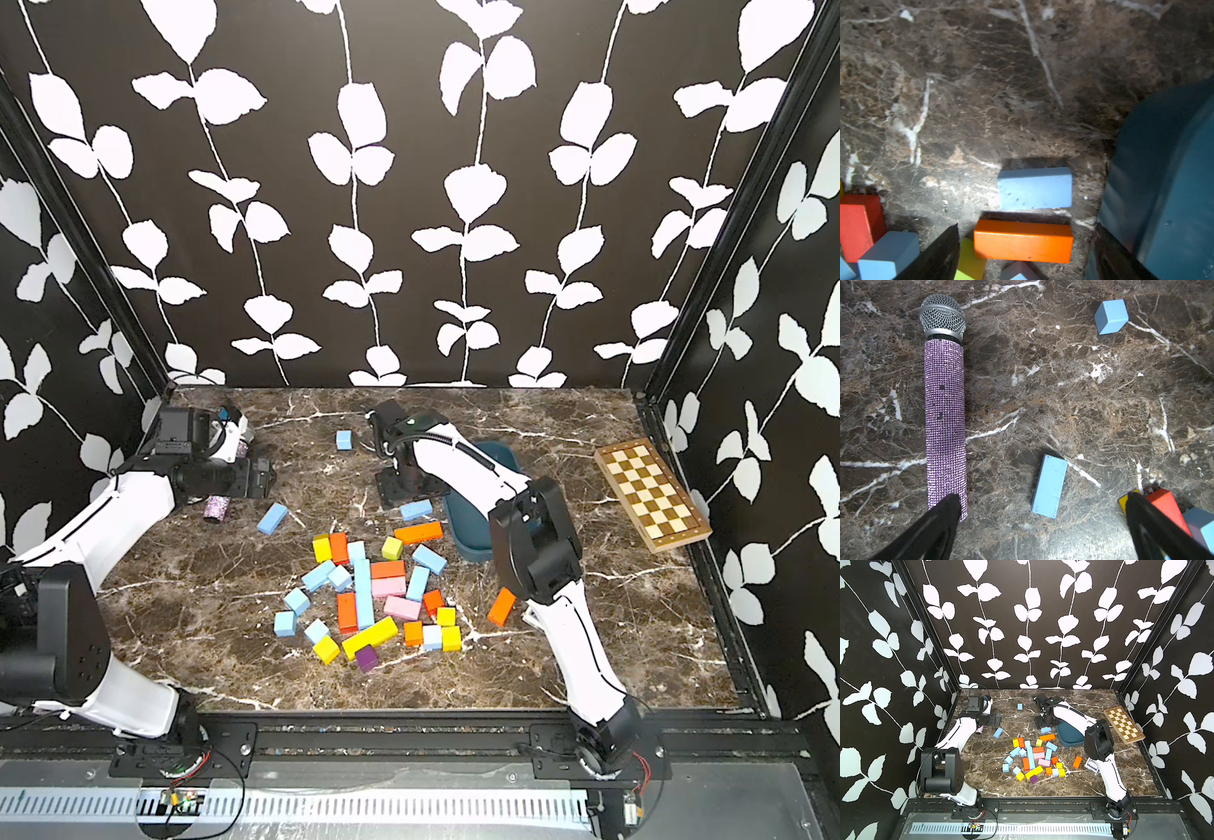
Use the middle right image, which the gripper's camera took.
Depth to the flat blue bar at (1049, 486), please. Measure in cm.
Approx. 19.6 cm.
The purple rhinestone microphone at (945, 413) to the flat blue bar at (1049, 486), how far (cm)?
Approx. 13.5 cm.
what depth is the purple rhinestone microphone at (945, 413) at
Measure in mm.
Approx. 176 mm.
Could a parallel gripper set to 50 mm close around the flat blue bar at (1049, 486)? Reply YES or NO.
YES.
